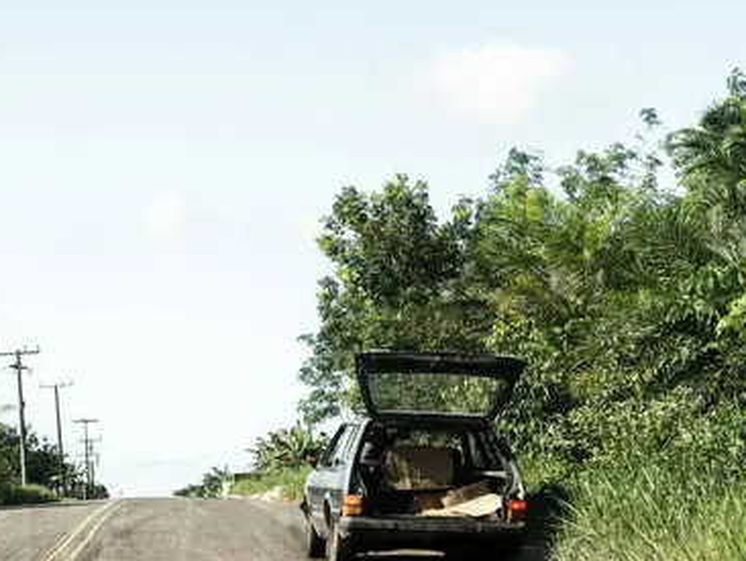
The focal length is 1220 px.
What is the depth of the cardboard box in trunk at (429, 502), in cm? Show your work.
Edges: (411, 504), (442, 497)
Physical span ~ 34.8 cm
Span in the image = sqrt((442 - 411)**2 + (504 - 497)**2) = 32 px
Depth = focal length * physical span / span in the image = 1220 * 34.8 / 32 = 1326.8 cm
